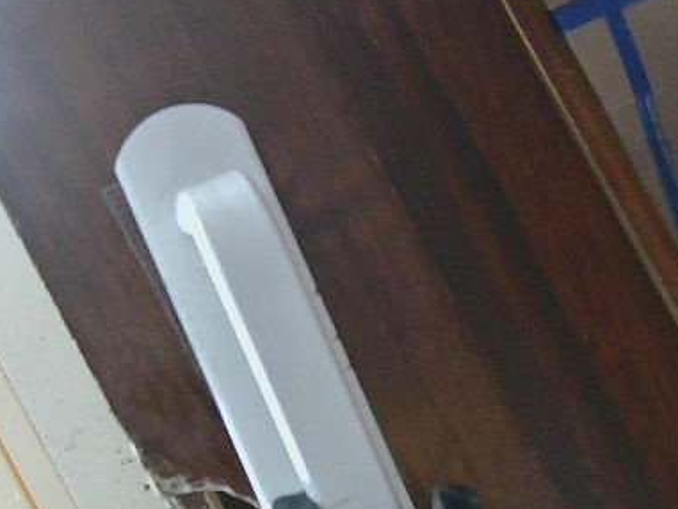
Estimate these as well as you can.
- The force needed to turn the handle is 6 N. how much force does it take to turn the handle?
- 6 N
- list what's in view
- A white handle on a dark brown wooden panel, a pale strip at the left, blue tape at the top right, and dark gripper tips at the bottom edge.
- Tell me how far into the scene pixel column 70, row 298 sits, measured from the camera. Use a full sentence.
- Seen from the camera, pixel column 70, row 298 lies at a depth of 0.191 m.
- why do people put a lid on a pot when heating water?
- It traps heat and steam, so the water boils faster.
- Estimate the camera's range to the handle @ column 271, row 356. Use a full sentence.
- Along the camera's viewing axis, the handle @ column 271, row 356 is 0.149 m out.
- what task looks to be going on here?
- The gripper seems to be reaching for the handle, probably to open what looks like a door.
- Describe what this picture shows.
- A tilted close-up of a dark wood panel with a long white handle and backplate, with blue tape on a tan surface in the top right corner.
